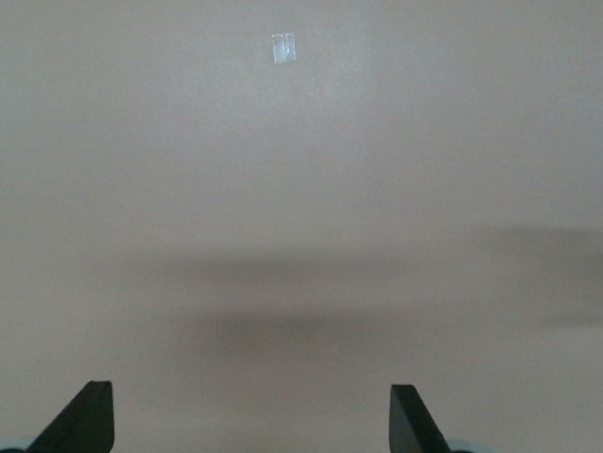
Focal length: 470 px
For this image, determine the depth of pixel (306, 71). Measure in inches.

20 inches.

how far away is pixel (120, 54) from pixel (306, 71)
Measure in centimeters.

20 centimeters.

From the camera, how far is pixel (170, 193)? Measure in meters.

0.53 meters.

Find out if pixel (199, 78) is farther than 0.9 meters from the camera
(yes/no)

No.

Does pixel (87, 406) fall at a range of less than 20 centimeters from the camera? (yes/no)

Yes.

